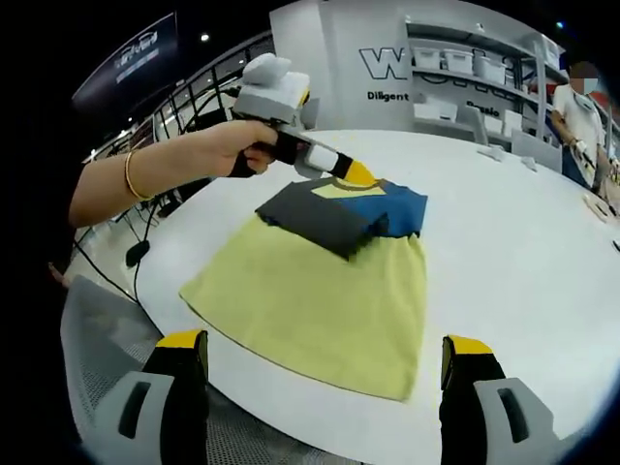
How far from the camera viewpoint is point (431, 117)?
4.987ft

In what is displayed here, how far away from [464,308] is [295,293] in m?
0.22

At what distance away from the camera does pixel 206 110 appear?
332.2 cm

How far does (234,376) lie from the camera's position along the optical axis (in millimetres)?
182

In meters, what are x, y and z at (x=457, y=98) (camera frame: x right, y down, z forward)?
(1.648, -1.742, 1.582)

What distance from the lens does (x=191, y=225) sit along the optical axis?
18.30 inches

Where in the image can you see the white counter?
(523, 242)

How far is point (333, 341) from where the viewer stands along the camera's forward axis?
0.672ft

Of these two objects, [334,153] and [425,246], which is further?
[425,246]

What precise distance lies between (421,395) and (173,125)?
6432 millimetres

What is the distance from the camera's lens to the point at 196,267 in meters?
0.33

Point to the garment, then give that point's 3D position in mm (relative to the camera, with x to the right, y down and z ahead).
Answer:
[320,291], at (-1, 63, 259)

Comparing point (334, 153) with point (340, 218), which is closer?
point (334, 153)

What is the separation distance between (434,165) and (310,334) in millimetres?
583

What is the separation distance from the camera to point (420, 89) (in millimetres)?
1724

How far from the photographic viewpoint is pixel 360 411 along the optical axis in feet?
0.47

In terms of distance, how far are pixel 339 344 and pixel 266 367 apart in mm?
85

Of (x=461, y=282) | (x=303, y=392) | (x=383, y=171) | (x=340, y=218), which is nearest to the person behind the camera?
(x=303, y=392)

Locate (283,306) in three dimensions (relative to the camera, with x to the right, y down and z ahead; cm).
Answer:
(-4.8, 8.2, 24.8)
